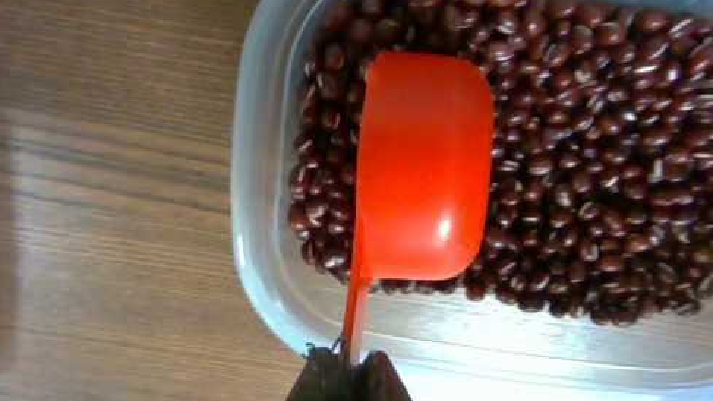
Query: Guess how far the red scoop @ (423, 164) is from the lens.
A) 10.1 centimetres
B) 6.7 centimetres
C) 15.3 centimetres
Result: A) 10.1 centimetres
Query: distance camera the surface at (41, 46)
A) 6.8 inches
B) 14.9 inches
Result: A) 6.8 inches
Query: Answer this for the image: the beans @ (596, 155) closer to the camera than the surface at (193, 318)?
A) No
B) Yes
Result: B) Yes
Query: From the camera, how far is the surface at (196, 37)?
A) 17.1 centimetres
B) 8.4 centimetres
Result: A) 17.1 centimetres
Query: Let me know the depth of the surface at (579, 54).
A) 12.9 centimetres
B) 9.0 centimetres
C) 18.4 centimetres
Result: A) 12.9 centimetres
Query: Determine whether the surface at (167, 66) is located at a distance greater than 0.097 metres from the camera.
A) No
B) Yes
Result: B) Yes
